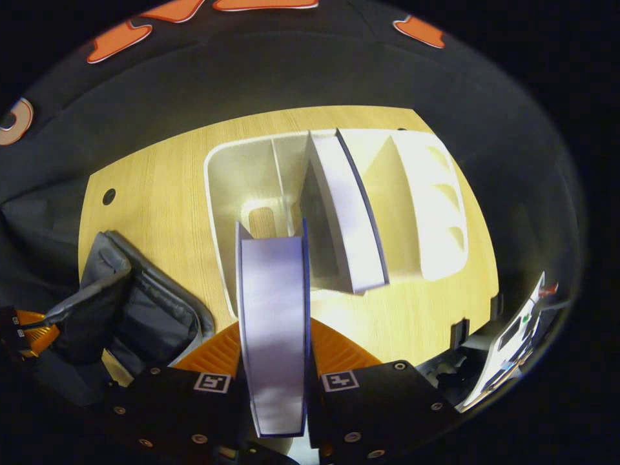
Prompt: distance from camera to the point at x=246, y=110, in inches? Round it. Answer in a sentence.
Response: The camera is separated from the point at x=246, y=110 by 16 inches.

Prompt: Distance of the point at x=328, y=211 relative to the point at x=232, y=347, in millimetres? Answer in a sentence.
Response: Between the point at x=232, y=347 and the point at x=328, y=211, the distance is 136 millimetres.

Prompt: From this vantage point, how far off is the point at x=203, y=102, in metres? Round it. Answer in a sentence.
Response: The estimated depth of the point at x=203, y=102 from the camera is 0.33 metres.

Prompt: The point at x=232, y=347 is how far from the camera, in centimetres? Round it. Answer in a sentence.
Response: The depth of the point at x=232, y=347 is 10 centimetres.

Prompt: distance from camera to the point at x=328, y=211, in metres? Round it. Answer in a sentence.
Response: From where the picture was taken, the point at x=328, y=211 is about 0.17 metres away.

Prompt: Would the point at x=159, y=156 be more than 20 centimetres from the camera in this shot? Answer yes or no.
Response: Yes

